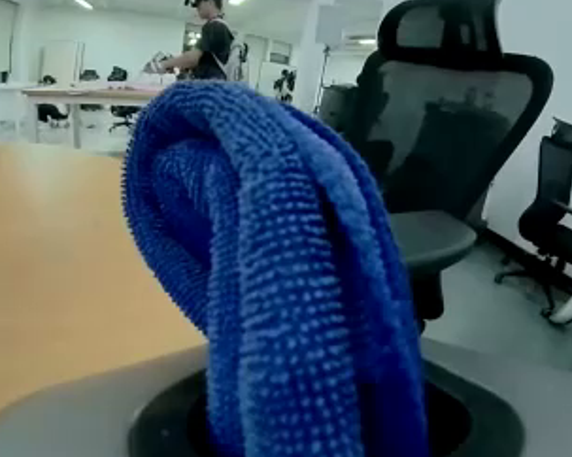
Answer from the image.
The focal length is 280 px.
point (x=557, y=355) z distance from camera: 1.09m
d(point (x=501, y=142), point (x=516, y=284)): 1.81m
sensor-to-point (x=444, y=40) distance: 0.49m
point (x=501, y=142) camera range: 0.42m
